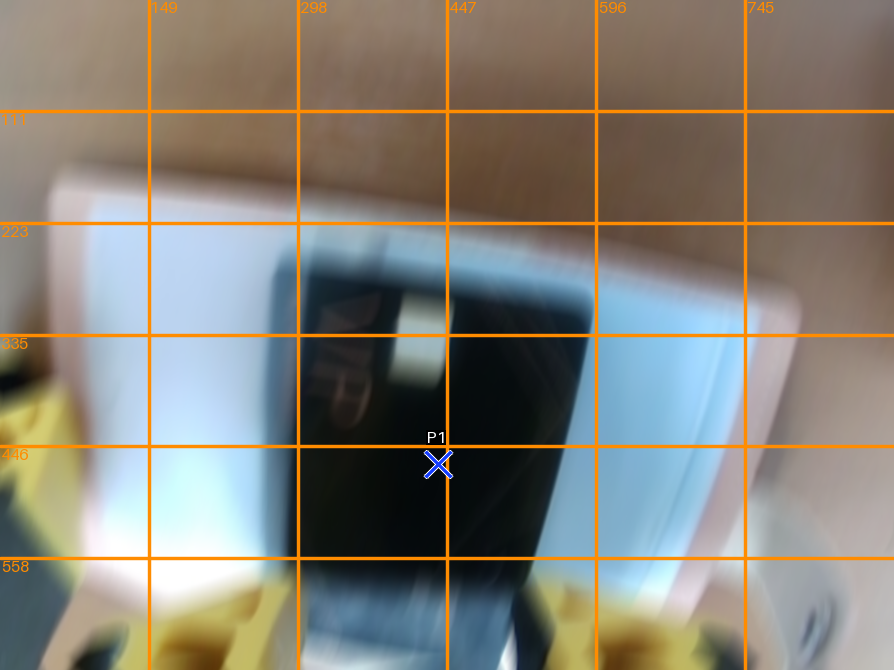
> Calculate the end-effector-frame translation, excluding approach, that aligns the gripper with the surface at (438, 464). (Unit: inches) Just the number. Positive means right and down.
[+0.0, -0.6]
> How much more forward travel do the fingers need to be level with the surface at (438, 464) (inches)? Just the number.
0.7
